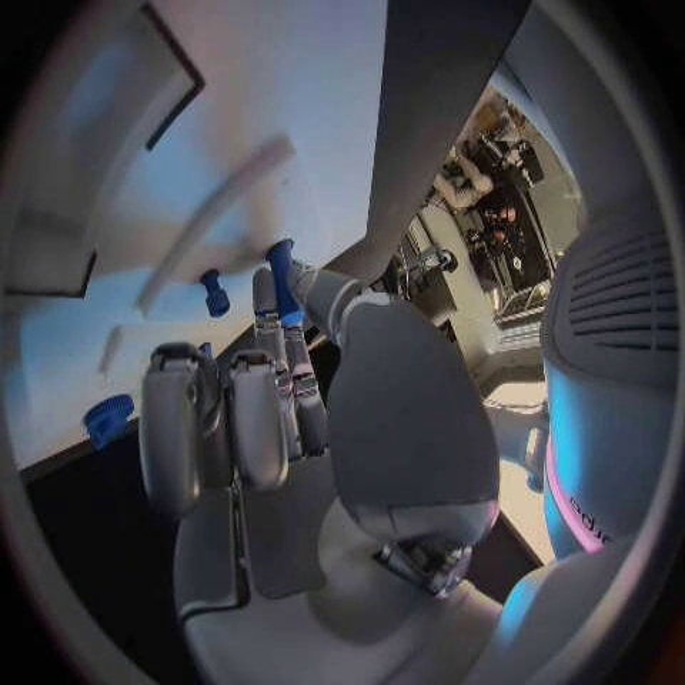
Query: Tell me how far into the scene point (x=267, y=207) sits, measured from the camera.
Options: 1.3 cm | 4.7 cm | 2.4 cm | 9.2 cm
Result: 9.2 cm
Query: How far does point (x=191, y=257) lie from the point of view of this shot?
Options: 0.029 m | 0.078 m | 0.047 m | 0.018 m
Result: 0.078 m
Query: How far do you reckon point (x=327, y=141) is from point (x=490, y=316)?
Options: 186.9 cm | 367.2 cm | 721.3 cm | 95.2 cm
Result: 367.2 cm
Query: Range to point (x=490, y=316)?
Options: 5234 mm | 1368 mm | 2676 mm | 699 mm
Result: 2676 mm
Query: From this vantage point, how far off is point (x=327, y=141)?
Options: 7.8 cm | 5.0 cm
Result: 7.8 cm
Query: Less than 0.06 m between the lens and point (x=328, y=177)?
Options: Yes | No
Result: No
